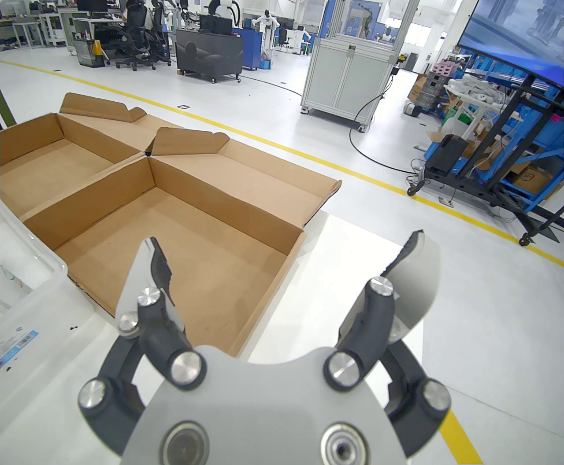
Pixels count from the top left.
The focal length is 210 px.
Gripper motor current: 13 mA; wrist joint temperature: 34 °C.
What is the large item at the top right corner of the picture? It is a large screen on a black wheeled stand.
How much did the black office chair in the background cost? The photo can't show that.
How far does the camera sit from the spot at pixel (x=440, y=175) (meters)? Tell me briefly. The depth of the spot at pixel (x=440, y=175) is 1.70 m.
Pick the nearer of the brown box at pixel (x=221, y=247) and the spot at pixel (x=55, y=91). Answer in a sentence. Of the spot at pixel (x=55, y=91) and the brown box at pixel (x=221, y=247), the one nearer the lens is the brown box at pixel (x=221, y=247).
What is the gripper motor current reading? 13 mA.
Estimate how far from the lens the spot at pixel (x=353, y=57) is. Answer in meters. Use a full sentence. The camera's distance to the spot at pixel (x=353, y=57) comes out to 2.30 m.
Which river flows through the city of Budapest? The Danube flows through Budapest.
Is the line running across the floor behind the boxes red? No, it's yellow.
How far does the camera sit from the spot at pixel (x=478, y=114) (meters)? Answer in a sentence. From the lens, the spot at pixel (x=478, y=114) is about 1.54 m away.
